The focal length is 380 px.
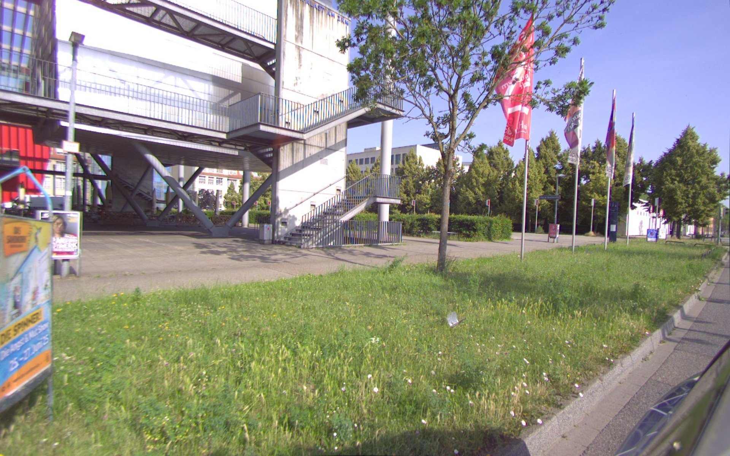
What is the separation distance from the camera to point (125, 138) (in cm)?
1533

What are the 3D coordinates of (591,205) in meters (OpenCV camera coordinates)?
(25.75, -1.95, 42.08)

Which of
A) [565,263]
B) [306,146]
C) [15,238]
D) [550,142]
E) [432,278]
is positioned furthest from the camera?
[550,142]

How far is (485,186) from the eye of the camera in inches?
2085

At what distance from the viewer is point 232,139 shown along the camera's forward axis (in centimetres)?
1461

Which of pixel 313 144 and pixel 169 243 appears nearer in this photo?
pixel 169 243

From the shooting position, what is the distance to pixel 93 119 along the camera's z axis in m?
13.2

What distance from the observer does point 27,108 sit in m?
11.4

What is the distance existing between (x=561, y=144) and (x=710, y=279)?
44.7 metres

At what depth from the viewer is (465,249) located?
18.2 metres

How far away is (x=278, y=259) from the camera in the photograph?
1152 centimetres

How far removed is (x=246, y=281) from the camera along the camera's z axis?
6.67 meters

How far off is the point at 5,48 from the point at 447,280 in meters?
7.15

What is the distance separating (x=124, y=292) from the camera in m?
6.36

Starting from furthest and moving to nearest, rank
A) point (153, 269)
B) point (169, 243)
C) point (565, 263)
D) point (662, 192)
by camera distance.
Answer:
point (662, 192)
point (169, 243)
point (565, 263)
point (153, 269)

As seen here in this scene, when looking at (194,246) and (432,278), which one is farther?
(194,246)

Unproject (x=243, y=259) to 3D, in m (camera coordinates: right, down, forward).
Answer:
(-3.40, 1.01, 10.98)

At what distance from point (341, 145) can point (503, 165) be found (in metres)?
42.6

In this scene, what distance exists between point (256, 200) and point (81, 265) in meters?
11.5

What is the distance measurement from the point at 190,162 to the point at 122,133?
5575 mm

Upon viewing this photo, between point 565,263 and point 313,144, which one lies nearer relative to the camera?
point 565,263

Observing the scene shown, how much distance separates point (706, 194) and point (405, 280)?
44.1 m

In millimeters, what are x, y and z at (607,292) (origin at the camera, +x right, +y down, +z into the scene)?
(4510, 1212, 6893)
